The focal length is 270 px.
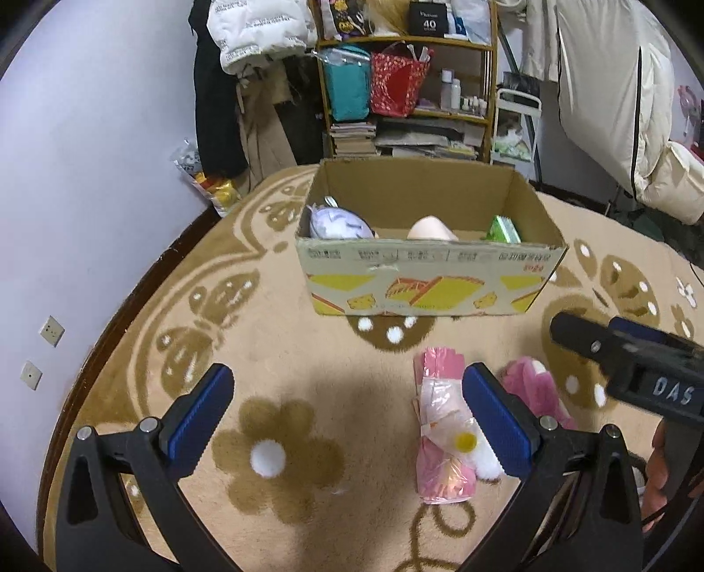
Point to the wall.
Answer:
[88,154]

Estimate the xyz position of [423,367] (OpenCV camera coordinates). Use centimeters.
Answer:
(6.3, 6.7, 21.4)

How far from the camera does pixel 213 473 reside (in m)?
0.181

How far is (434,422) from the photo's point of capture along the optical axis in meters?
0.191

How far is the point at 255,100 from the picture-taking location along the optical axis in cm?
83.0

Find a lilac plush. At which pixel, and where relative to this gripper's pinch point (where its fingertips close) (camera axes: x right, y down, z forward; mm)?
[336,222], offset (-10, -89, 92)

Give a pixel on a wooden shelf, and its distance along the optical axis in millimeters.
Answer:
(449,114), 853 millimeters

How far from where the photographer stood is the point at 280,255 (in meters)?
0.359

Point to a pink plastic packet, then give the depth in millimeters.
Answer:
(440, 422), 188 millimeters

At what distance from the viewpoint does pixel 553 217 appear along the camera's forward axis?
386 millimetres

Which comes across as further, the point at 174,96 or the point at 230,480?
the point at 174,96

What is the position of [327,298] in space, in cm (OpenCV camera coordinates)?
(-2.0, 1.2, 26.4)

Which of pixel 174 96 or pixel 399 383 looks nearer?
pixel 399 383

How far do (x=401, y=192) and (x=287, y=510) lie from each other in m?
0.355

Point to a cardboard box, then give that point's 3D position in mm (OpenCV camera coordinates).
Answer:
(422,281), at (65, -5, 232)

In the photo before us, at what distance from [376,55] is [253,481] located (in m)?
1.136

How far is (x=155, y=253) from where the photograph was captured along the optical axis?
96.1 centimetres

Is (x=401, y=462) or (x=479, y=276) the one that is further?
(x=479, y=276)

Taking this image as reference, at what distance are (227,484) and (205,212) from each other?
4.224ft

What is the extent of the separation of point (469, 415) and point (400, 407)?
6.3 centimetres

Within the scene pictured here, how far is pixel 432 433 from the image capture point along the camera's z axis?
0.612 feet

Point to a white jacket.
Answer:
(260, 31)

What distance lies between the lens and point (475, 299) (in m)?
0.248
